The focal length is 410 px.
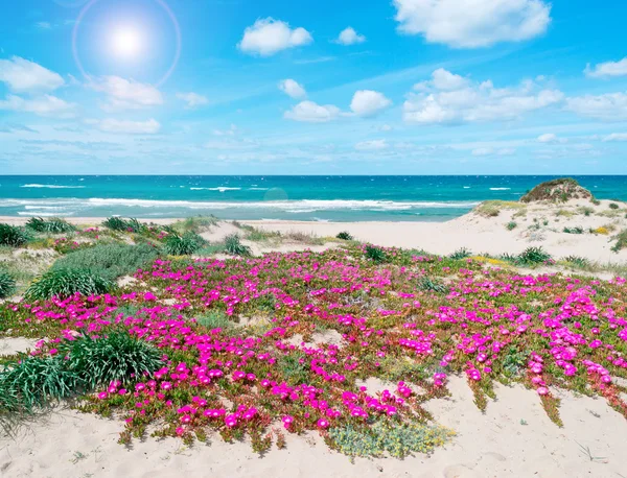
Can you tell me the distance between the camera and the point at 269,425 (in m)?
5.36

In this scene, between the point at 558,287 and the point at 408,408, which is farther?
the point at 558,287

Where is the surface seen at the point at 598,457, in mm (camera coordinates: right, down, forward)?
(3426, 2634, 4902)

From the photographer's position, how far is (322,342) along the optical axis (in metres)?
7.61

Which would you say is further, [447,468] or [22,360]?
[22,360]

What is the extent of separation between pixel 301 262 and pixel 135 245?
602 cm

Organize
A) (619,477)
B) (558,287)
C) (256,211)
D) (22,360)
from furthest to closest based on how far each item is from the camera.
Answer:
(256,211)
(558,287)
(22,360)
(619,477)

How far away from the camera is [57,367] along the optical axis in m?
5.78

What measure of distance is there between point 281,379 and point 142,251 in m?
9.43

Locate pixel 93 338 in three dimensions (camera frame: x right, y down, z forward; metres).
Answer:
(-3.79, 1.72, 7.02)

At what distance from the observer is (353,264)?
13.4 metres

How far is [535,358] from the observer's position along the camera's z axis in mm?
6809

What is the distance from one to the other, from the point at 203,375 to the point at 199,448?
1.37 m

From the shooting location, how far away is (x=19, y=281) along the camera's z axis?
11.0 meters

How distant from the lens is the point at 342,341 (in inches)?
307

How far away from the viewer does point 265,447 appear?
493 cm

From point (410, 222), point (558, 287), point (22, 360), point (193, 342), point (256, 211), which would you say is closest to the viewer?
point (22, 360)

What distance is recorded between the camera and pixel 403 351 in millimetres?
7375

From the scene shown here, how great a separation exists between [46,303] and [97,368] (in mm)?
4112

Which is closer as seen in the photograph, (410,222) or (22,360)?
(22,360)

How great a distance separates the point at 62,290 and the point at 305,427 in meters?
7.03

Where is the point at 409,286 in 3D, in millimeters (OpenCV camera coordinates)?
(2535, 1261, 10805)

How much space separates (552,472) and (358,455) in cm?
221
